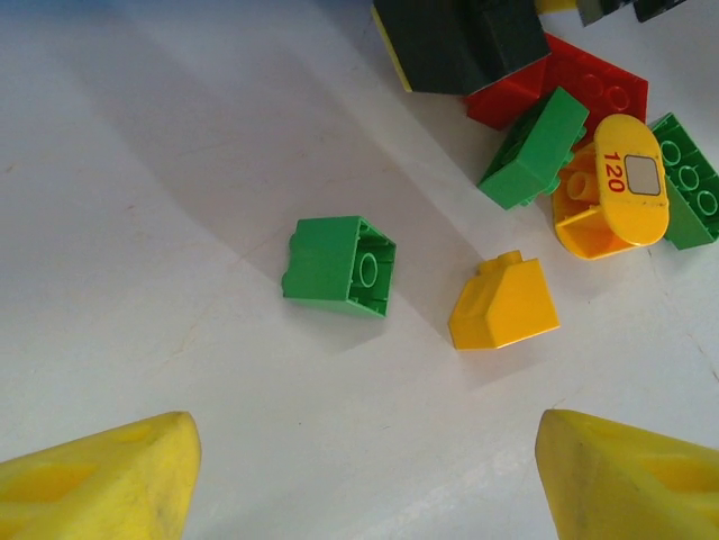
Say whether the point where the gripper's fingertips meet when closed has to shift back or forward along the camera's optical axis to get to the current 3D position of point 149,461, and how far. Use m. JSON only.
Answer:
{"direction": "back", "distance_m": 0.019}

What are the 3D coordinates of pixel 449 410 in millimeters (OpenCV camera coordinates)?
(38, 60, 187)

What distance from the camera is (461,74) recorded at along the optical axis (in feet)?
0.477

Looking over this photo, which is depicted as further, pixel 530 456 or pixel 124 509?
pixel 530 456

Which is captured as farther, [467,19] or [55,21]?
[55,21]

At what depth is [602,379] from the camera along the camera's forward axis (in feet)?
0.692

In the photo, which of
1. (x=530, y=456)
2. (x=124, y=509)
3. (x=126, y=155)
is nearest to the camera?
(x=124, y=509)

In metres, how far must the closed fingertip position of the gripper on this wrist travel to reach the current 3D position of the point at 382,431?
0.089

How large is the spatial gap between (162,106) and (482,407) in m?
0.184

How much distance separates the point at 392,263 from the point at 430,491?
3.67 inches

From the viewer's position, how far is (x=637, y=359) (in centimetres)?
21.9

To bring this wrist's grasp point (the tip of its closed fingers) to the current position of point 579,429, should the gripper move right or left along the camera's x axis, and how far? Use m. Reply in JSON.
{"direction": "right", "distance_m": 0.038}

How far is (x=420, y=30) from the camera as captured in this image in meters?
0.150

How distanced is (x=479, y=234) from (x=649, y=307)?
10.4cm

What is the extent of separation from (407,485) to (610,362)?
0.118m

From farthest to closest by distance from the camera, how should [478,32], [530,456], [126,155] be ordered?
[530,456], [126,155], [478,32]

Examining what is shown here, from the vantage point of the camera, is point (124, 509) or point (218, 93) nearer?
point (124, 509)

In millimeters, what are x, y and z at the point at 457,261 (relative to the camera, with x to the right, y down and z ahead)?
(44, -4, 201)

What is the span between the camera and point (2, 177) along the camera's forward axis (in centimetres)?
15.7

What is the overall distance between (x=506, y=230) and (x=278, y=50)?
134mm

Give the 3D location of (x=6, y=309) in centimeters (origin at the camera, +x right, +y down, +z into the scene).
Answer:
(-12.1, 1.4, 15.0)

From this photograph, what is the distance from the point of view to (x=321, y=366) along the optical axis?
0.576ft

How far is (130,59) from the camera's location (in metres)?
0.178

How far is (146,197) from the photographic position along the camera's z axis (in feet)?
0.556

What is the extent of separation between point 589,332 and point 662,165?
8.6 cm

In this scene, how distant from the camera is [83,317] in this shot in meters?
0.156

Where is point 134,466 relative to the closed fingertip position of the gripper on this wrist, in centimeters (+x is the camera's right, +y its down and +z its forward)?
(-3.8, -0.3, -2.3)
